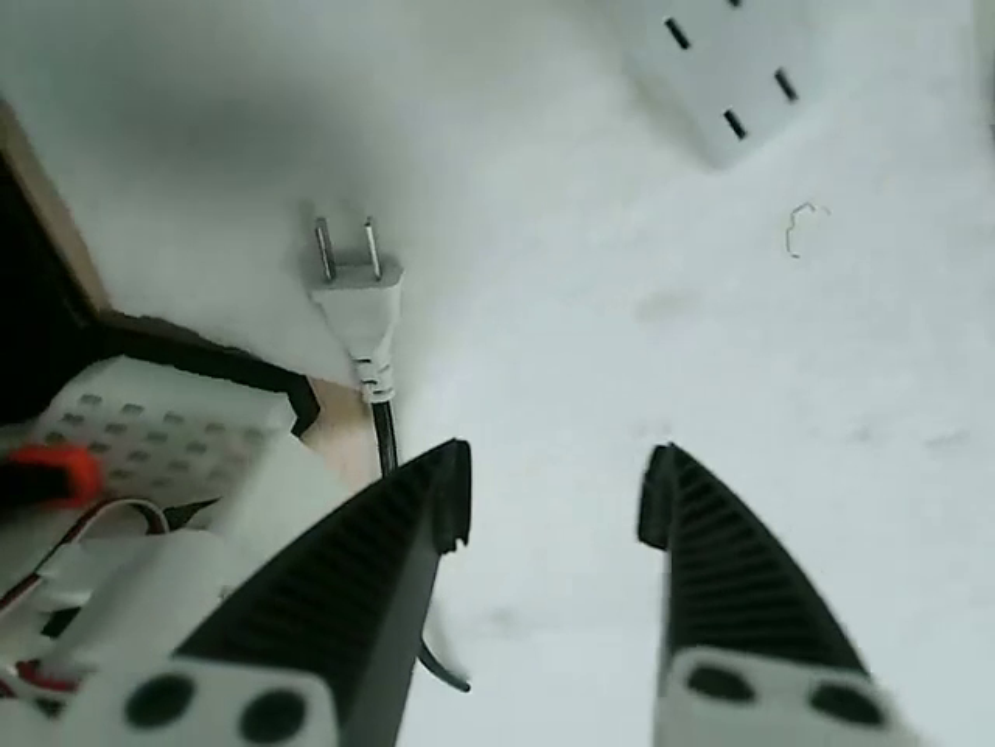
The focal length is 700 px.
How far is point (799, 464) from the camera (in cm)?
22.3
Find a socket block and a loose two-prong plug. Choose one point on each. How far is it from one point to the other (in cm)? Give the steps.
Socket block: pixel (722, 72), depth ≈ 17.2 cm
Loose two-prong plug: pixel (355, 294), depth ≈ 18.9 cm
Gap in the image plane ≈ 10.6 cm
Depth gap = 18.9 - 17.2 = 1.7 cm
Total distance = √(gap in the image plane² + depth gap²) = √(10.6² + 1.7²) = 10.7 cm
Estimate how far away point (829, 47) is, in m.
0.171
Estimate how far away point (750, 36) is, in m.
0.169
